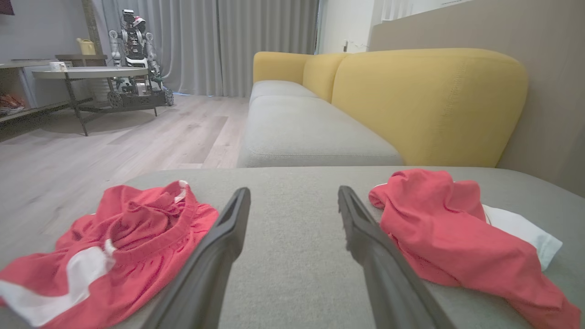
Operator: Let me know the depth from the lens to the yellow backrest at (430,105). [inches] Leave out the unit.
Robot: 27.7
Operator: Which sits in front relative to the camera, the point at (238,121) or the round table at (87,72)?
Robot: round table at (87,72)
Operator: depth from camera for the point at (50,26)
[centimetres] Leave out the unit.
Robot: 213.9
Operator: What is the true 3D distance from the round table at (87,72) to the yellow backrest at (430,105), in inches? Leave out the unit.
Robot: 85.6
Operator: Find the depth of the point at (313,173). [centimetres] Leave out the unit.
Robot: 48.8
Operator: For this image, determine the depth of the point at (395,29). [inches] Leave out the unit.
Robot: 56.7
